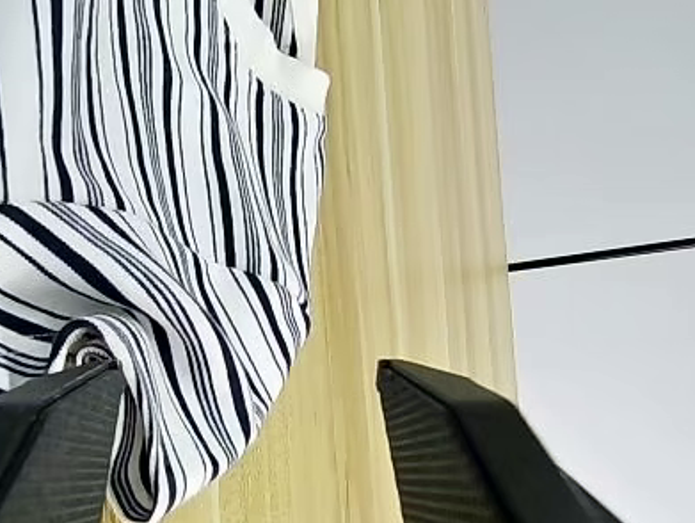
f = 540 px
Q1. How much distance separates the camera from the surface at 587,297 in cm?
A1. 101.1

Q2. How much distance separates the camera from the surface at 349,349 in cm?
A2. 27.8

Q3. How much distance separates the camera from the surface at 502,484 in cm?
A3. 6.0

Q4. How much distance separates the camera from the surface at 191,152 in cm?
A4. 17.8

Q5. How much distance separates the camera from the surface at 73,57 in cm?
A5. 13.3

